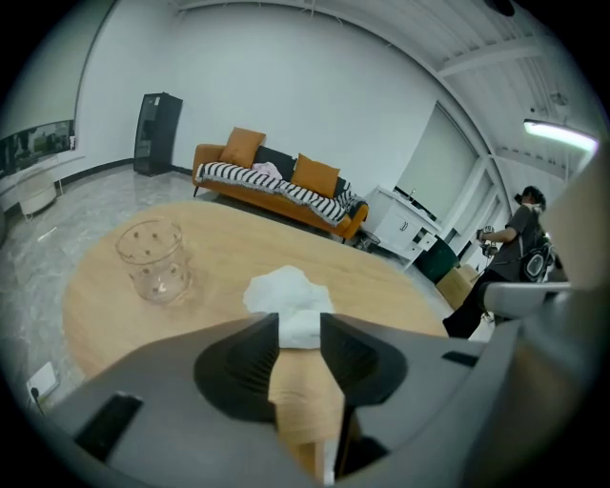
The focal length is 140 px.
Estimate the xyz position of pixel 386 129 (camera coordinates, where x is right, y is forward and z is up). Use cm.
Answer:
(104.6, 138.1, 144.7)

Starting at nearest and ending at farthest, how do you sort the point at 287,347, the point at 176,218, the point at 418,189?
the point at 287,347 < the point at 176,218 < the point at 418,189

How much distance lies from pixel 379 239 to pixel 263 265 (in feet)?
5.647

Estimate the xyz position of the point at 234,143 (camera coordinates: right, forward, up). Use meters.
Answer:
(-0.733, 1.281, 1.081)

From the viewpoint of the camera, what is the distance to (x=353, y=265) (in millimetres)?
444

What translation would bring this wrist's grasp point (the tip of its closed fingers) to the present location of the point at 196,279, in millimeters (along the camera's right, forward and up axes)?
(-185, 95, -6)

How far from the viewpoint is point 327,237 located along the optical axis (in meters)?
1.689

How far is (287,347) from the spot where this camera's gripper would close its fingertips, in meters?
0.113

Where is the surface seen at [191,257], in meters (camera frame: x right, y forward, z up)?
(-0.211, 0.232, -0.026)

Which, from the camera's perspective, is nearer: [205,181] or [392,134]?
[205,181]

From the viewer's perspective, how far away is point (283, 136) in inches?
57.80

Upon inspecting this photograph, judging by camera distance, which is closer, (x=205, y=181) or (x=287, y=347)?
(x=287, y=347)

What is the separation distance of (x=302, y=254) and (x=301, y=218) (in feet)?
3.185

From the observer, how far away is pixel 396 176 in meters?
1.711

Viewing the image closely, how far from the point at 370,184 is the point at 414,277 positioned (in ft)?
5.013

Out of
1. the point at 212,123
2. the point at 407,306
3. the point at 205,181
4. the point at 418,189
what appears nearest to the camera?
the point at 407,306

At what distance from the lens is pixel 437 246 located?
1903 millimetres

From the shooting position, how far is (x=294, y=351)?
0.585 feet

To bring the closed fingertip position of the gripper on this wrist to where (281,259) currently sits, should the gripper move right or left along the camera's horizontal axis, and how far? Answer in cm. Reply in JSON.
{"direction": "left", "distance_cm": 5.9}

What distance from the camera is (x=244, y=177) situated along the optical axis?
1.135 m

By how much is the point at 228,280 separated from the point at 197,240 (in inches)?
5.03

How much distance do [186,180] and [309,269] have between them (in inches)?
84.02

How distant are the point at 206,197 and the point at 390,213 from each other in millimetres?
2045

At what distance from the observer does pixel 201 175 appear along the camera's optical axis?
3.475ft

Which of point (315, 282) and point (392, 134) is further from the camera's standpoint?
point (392, 134)

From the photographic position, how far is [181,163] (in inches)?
60.16

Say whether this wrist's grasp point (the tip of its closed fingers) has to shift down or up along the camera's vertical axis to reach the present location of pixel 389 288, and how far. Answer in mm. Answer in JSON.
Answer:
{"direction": "down", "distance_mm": 91}
